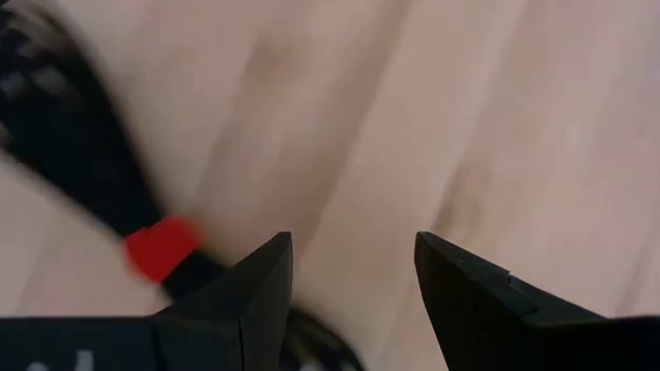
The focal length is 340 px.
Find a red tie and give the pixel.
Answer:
(161, 247)

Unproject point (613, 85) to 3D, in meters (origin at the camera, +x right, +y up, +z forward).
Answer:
(0.118, 0.042, 0.141)

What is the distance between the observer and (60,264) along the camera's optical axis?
0.128 meters

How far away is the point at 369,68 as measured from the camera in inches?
5.28

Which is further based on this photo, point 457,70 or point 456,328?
point 457,70

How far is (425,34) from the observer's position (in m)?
0.135

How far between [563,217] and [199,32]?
164mm

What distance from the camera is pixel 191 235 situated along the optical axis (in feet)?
0.412

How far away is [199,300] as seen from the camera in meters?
0.062

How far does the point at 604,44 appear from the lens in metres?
0.141

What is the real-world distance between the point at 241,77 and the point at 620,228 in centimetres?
16.8

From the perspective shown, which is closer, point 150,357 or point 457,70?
point 150,357

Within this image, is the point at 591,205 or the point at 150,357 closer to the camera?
the point at 150,357

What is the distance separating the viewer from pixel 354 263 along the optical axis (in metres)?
0.135

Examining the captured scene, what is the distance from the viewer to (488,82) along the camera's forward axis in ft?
0.451

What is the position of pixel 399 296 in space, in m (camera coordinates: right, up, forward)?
(0.028, -0.045, 0.136)

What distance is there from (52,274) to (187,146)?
0.233 ft

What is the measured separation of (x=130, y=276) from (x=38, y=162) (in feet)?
0.170
